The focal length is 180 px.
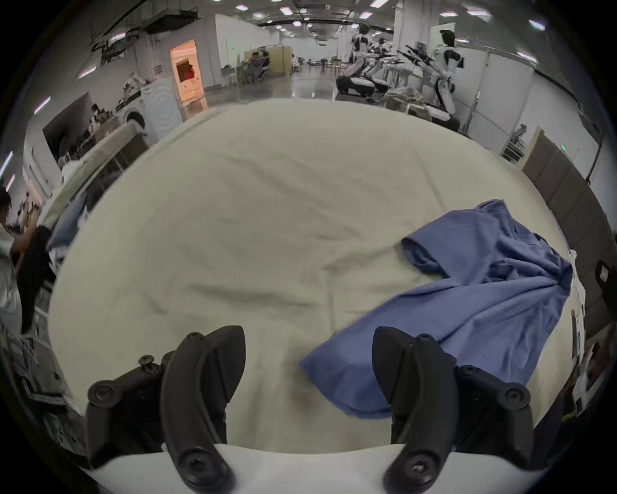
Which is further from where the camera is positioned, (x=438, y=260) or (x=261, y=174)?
(x=261, y=174)

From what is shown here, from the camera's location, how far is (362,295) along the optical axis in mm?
171

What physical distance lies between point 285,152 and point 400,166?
0.747ft

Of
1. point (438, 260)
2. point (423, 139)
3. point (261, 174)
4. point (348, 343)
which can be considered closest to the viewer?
point (348, 343)

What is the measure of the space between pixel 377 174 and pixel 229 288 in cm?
28.4

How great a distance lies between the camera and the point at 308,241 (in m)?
0.21

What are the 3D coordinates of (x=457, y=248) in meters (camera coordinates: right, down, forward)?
(0.196, 0.000, 0.189)

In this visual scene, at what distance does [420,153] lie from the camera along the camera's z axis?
35.4 centimetres

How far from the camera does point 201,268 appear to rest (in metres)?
0.19

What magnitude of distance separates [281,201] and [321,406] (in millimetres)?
240

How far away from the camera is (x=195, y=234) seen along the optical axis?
213 millimetres

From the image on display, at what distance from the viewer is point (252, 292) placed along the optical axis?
17.3 centimetres

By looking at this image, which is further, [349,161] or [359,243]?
[349,161]

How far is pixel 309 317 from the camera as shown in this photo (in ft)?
0.52

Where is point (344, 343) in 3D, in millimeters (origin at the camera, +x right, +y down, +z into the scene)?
(30, 83, 142)

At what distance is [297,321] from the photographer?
0.16 metres

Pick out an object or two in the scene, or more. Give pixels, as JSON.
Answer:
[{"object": "crumpled blue short-sleeved shirt", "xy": [484, 285]}]

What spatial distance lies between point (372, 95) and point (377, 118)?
3.25 metres
